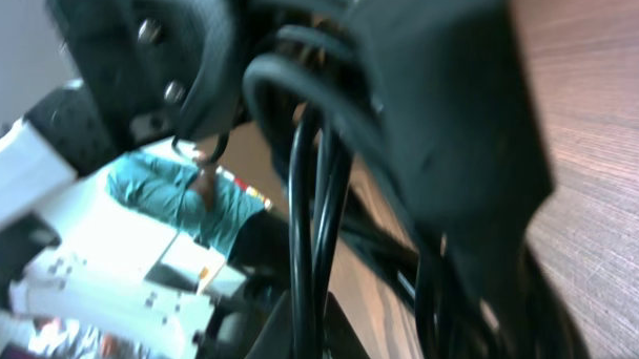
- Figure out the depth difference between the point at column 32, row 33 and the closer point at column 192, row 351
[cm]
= 160.8
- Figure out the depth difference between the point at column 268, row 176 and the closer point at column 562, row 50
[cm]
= 45.0
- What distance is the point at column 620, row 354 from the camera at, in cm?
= 21.0
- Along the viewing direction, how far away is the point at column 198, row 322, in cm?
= 35.1
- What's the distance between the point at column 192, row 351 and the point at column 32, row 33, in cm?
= 246.3
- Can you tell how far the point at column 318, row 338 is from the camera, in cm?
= 6.7
